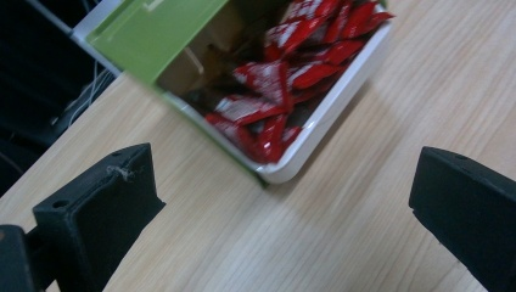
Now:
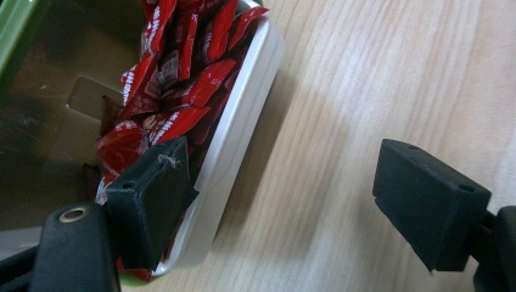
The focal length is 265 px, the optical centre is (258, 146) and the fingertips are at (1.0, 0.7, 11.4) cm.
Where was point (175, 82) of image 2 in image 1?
[314, 43]
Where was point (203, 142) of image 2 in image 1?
[325, 91]
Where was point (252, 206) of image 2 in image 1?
[314, 162]
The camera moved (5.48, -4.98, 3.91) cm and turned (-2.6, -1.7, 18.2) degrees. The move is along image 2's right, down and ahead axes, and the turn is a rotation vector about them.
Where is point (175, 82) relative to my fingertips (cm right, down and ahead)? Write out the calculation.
In image 1: (314, 43)
Lens distortion: small
Corrected for the turn = (314, 43) rotated by (2.6, 1.7, -18.2) degrees = (285, 15)
Parallax in x = 285 - 175 = 110 px
Pixels from centre = 285 - 258 = 27 px
Depth = (focal length · move right - pixels from centre · move ahead) / parallax = (265 · 5.48 - 27 · 3.91) / 110 = (1452.2 - 105.57) / 110 = 1346.63 / 110 = 12.2 cm
Right of the camera = (x - centre x) · depth / focal length = (175 - 258) · 12.2 / 265 = -3.8 cm
Down from the camera = (y - centre y) · depth / focal length = (82 - 146) · 12.2 / 265 = -2.9 cm
Offset = (right, down, depth) - fingertips = (-3.8, -2.9, 12.2) - (1.0, 0.7, 11.4) = (-4.8, -3.6, 0.8) cm
Would the fingertips close on that exact spot? no
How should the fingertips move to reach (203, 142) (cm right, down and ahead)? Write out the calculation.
In image 1: (325, 91)
Lens distortion: small
Corrected for the turn = (325, 91) rotated by (2.6, 1.7, -18.2) degrees = (311, 58)
Parallax in x = 311 - 203 = 108 px
Pixels from centre = 311 - 258 = 53 px
Depth = (focal length · move right - pixels from centre · move ahead) / parallax = (265 · 5.48 - 53 · 3.91) / 108 = (1452.2 - 207.23) / 108 = 1244.97 / 108 = 11.5 cm
Right of the camera = (x - centre x) · depth / focal length = (203 - 258) · 11.5 / 265 = -2.4 cm
Down from the camera = (y - centre y) · depth / focal length = (142 - 146) · 11.5 / 265 = -0.2 cm
Offset = (right, down, depth) - fingertips = (-2.4, -0.2, 11.5) - (1.0, 0.7, 11.4) = (-3.4, -0.9, 0.1) cm
Would the fingertips close on that exact spot? maybe
